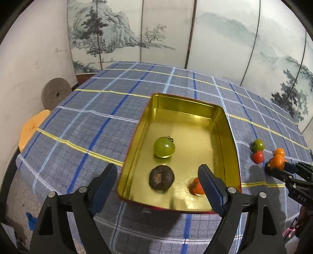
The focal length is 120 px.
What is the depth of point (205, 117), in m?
0.30
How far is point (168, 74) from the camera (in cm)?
49.1
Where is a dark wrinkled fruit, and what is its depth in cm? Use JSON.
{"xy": [161, 179], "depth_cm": 16.3}
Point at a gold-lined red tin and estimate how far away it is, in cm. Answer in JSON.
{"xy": [233, 141], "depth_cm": 19.1}
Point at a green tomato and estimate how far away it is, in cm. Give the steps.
Pixel: (164, 147)
Edges: (163, 136), (164, 158)
Size in pixels = √((164 - 163)² + (158 - 136)²) = 22 px
Physical size ≈ 3.8 cm
Depth = focal length × physical size / size in pixels = 120 × 3.8 / 22 = 20.7 cm
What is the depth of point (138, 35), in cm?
83.8
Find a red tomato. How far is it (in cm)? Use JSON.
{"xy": [197, 186], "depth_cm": 16.1}
